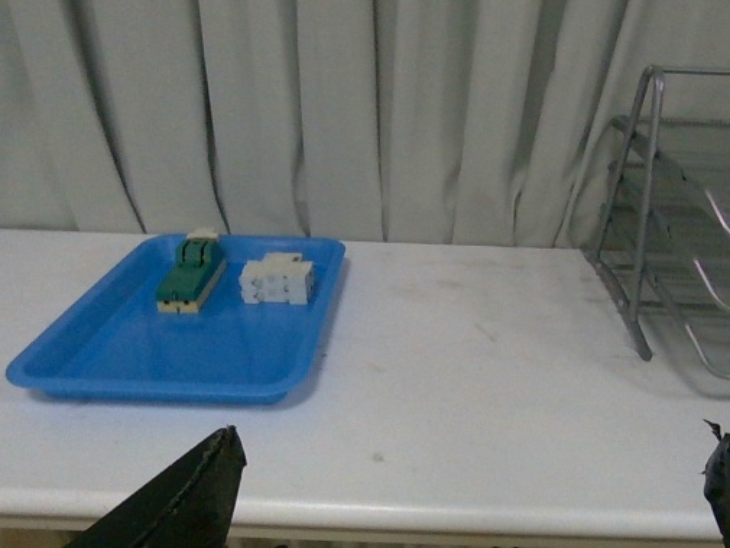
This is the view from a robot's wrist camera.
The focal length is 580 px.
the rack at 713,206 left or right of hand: right
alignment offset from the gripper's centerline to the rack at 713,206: 22.9 cm right, 8.6 cm down
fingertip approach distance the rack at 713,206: 36.1 cm
